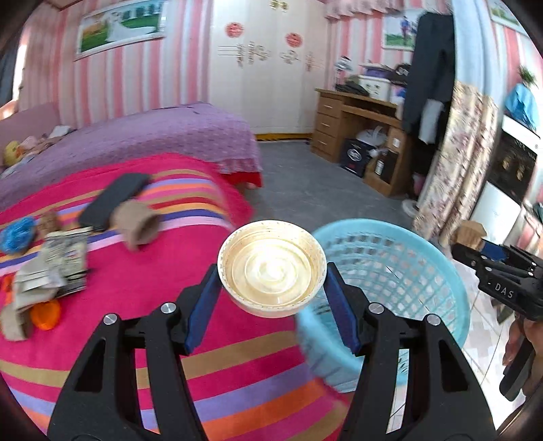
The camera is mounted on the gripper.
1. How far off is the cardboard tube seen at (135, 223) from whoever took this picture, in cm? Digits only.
19.8
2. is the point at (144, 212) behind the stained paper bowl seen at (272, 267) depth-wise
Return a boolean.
True
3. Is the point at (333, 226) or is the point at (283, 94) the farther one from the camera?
point at (283, 94)
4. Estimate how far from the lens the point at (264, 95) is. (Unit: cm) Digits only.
218.3
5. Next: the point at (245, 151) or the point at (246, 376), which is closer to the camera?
point at (246, 376)
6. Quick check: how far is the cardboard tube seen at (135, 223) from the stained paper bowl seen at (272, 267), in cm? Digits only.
17.2
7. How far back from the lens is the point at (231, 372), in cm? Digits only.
11.8
